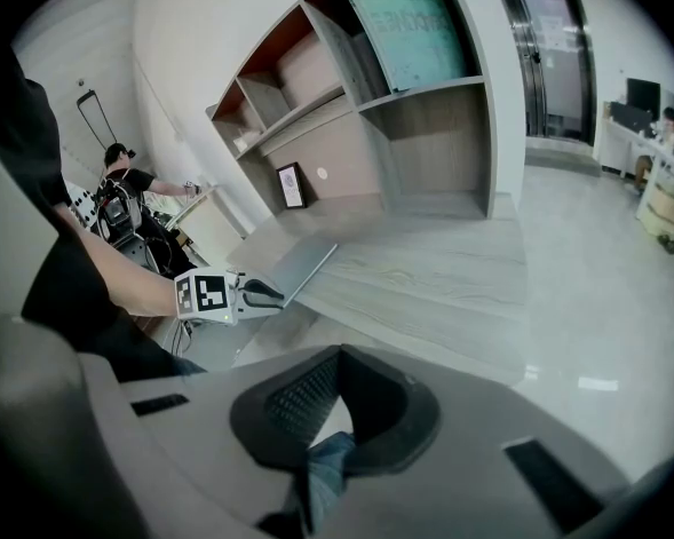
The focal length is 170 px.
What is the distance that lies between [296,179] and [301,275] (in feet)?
1.583

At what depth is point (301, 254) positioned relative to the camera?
0.486m

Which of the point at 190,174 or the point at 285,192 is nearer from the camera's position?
the point at 285,192

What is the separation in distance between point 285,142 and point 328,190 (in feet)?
0.872

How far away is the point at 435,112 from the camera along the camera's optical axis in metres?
0.281

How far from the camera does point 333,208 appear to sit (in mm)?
620

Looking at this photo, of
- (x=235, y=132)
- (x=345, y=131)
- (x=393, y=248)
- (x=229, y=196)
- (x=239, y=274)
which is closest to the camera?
(x=239, y=274)

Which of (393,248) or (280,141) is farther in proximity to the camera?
(280,141)

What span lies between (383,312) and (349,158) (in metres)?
0.506

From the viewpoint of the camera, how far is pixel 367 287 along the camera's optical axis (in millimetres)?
325

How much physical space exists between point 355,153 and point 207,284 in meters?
0.540

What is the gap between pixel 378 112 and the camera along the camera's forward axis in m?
0.336

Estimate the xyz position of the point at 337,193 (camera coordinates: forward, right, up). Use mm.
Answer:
(674, -1, 312)

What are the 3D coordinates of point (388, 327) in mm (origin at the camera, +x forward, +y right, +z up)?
(258, 80, -92)

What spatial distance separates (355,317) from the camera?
0.294 m

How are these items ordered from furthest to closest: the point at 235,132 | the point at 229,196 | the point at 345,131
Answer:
the point at 229,196, the point at 235,132, the point at 345,131

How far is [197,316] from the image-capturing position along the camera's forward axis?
0.195m

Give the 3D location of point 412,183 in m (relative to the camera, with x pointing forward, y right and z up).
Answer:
(0.465, 0.230, 0.262)

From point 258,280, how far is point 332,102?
51.3cm

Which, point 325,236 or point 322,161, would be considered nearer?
point 325,236

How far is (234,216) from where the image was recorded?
1640 mm

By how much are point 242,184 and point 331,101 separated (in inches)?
36.43

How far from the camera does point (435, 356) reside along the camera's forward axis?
0.201 m
